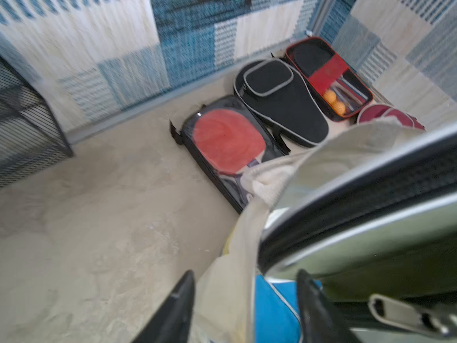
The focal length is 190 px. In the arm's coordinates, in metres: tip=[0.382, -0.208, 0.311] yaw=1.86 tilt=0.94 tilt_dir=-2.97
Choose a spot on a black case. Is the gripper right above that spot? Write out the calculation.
Black case: pixel (229, 188)
Going straight down, the gripper lands at: (223, 273)
Error right in the image ≈ 0.005 m
Error up in the image ≈ 0.144 m
Image right, in the arm's axes = (cos(yaw), sin(yaw)) = (cos(1.86), sin(1.86)) = (-0.285, 0.958)
Image up, in the arm's axes = (-sin(yaw), cos(yaw)) = (-0.958, -0.285)
Move = error right × image right + error up × image up = 0.005 × (-0.285, 0.958) + 0.144 × (-0.958, -0.285) = (-0.139, -0.036) m
Goal = tip + move = (0.382, -0.208) + (-0.139, -0.036) = (0.243, -0.244) m
Distance to move = √((-0.139)² + (-0.036)²) = 0.144 m
Lined up (within 0.02 m)? 0.144 ≥ 0.02, so no
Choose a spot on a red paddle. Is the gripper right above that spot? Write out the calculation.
Red paddle: pixel (229, 142)
Going straight down, the gripper lands at: (223, 273)
Error right in the image ≈ 0.003 m
Error up in the image ≈ 0.243 m
Image right, in the arm's axes = (cos(yaw), sin(yaw)) = (cos(1.86), sin(1.86)) = (-0.285, 0.958)
Image up, in the arm's axes = (-sin(yaw), cos(yaw)) = (-0.958, -0.285)
Move = error right × image right + error up × image up = 0.003 × (-0.285, 0.958) + 0.243 × (-0.958, -0.285) = (-0.234, -0.066) m
Goal = tip + move = (0.382, -0.208) + (-0.234, -0.066) = (0.148, -0.274) m
Distance to move = √((-0.234)² + (-0.066)²) = 0.243 m
Lined up (within 0.02 m)? 0.243 ≥ 0.02, so no
